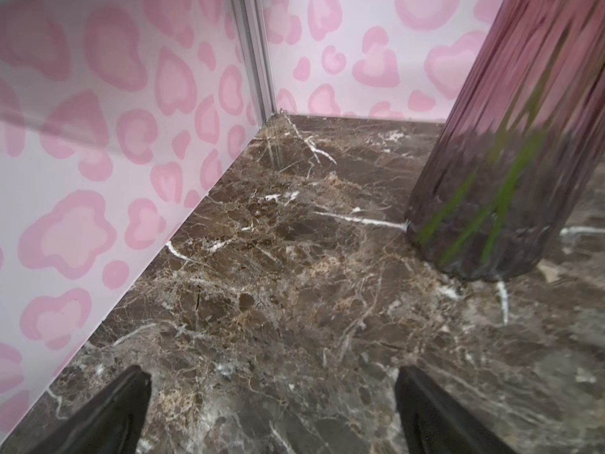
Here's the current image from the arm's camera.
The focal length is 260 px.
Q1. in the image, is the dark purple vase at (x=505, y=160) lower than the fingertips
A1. No.

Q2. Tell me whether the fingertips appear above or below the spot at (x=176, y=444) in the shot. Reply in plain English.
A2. In the shot, the fingertips are above the spot at (x=176, y=444).

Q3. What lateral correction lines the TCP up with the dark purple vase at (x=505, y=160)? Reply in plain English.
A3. For the dark purple vase at (x=505, y=160): 137 millimetres right.

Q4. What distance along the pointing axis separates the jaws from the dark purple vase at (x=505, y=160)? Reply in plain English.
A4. 91 millimetres from the fingertips.

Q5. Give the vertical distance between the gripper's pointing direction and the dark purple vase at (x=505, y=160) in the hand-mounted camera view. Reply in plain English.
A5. Nudge it 54 millimetres up.

